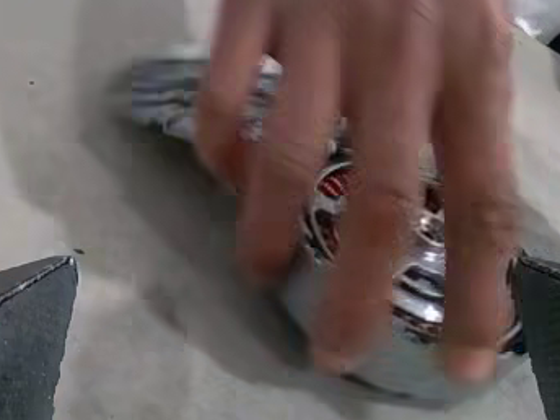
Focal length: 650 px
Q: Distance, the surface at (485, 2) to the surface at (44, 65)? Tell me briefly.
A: That's roughly 5.9in.
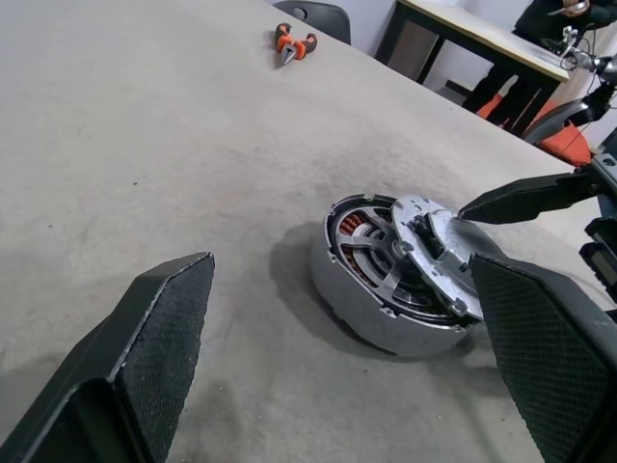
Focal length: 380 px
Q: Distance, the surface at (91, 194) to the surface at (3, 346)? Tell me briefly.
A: That's roughly 3.2in.
